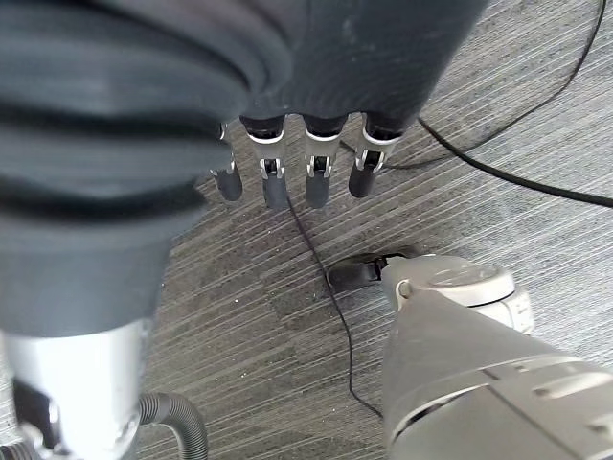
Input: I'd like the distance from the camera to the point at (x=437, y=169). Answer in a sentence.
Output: Along the camera's viewing axis, the point at (x=437, y=169) is 566 mm out.
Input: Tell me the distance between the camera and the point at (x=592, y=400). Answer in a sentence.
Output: The distance between the lens and the point at (x=592, y=400) is 83 mm.
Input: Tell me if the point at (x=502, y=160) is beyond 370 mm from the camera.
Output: Yes
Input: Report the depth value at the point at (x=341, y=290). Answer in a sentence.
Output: The distance from the camera to the point at (x=341, y=290) is 618 mm.
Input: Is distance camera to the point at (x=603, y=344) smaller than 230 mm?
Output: No
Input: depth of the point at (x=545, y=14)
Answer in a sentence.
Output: The point at (x=545, y=14) lies at roughly 509 mm from the camera.
